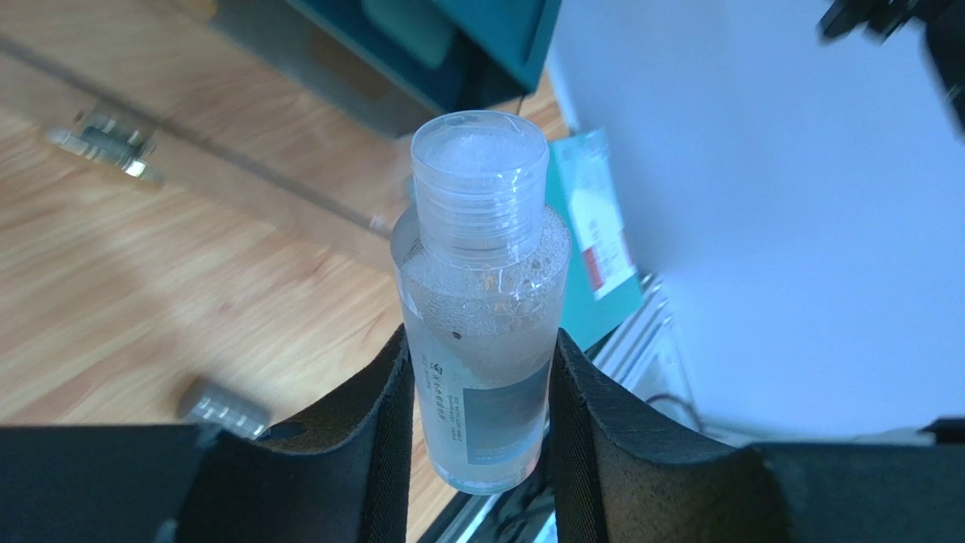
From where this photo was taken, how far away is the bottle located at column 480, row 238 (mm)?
94
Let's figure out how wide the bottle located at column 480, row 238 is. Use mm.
36
